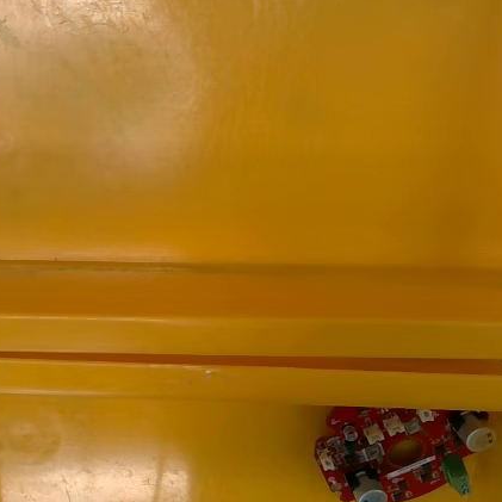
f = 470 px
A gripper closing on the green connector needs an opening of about 0.4in.
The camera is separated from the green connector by 9.9in.
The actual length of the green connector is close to 0.9in.
